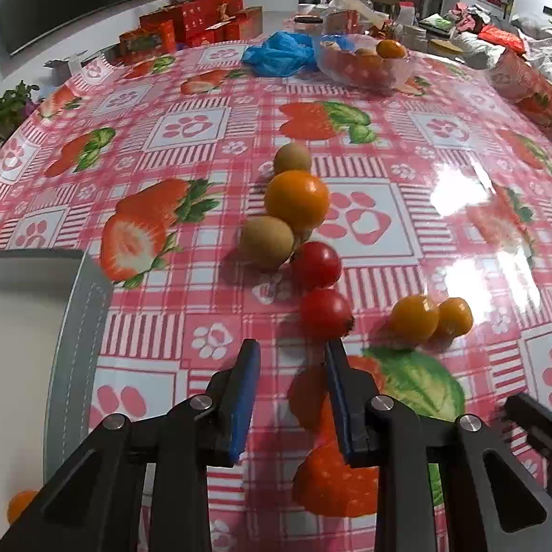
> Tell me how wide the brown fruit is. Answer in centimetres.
2.8
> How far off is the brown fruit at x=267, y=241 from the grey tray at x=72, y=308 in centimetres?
10.0
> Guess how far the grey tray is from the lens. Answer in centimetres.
10.5
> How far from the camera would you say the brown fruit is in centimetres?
13.9
